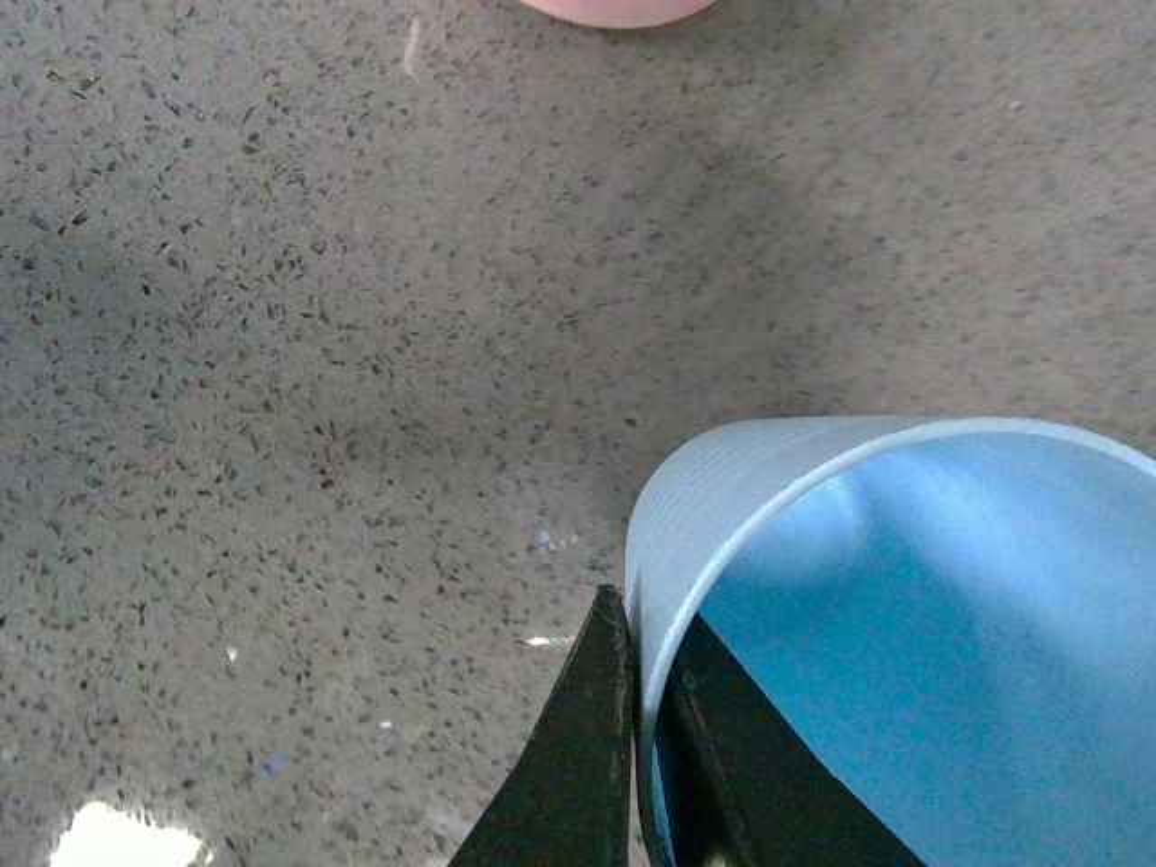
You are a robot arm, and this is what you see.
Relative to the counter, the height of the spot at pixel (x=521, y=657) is 0.0 cm.
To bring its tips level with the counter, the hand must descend 7.1 cm.
